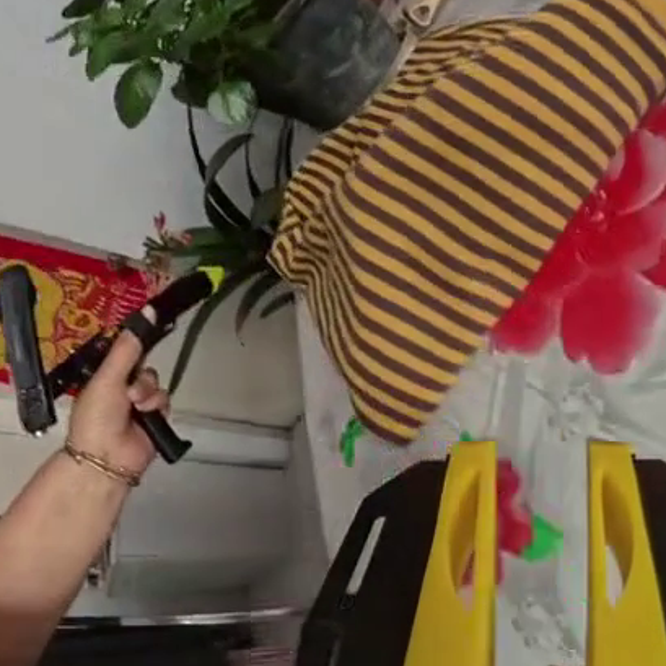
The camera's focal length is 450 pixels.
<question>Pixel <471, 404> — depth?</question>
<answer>0.308 metres</answer>
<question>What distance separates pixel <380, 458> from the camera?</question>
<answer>0.371 metres</answer>
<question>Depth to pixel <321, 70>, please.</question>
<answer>0.577 metres</answer>
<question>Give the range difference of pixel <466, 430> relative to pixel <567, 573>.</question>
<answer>0.105 metres</answer>
